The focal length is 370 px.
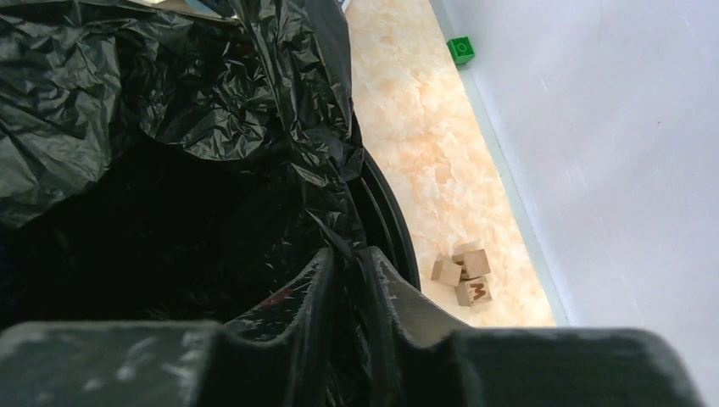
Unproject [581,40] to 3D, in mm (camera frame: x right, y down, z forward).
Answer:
(237, -177, 387)

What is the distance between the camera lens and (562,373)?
0.101 ft

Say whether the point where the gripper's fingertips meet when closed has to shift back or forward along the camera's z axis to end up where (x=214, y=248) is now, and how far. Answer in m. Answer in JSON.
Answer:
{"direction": "forward", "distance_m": 0.050}

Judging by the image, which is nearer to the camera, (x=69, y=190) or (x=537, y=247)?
(x=69, y=190)

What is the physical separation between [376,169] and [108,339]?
0.138 metres

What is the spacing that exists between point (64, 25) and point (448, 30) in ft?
1.694

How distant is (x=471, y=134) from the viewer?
1.675 ft

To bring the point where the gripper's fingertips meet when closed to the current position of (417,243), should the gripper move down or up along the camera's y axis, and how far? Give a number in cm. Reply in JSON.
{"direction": "down", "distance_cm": 2.7}

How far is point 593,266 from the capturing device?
45.2 cm

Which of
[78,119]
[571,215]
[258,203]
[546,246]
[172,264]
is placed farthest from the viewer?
[546,246]

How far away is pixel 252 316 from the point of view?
8.0 cm

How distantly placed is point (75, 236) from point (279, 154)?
0.117 meters

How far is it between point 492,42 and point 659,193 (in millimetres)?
283

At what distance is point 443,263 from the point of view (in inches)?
17.16

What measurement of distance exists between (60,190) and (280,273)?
0.091m

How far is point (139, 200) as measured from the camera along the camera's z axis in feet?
0.594

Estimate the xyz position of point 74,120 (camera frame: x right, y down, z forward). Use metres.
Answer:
(-0.100, -0.030, 0.127)

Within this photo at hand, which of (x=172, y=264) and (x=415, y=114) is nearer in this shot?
(x=172, y=264)

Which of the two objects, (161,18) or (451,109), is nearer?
(161,18)

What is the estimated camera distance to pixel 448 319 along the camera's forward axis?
0.265ft

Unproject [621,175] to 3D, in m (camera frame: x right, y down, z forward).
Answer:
(0.280, -0.033, 0.389)

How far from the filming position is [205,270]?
20.2 cm

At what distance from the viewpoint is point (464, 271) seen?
44.4cm

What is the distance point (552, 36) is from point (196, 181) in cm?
42.6

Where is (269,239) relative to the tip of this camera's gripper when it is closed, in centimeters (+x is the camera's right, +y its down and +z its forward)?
(-3.9, -0.4, 2.6)

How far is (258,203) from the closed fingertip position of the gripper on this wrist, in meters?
0.054

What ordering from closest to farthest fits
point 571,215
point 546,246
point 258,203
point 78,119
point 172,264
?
1. point 78,119
2. point 258,203
3. point 172,264
4. point 571,215
5. point 546,246
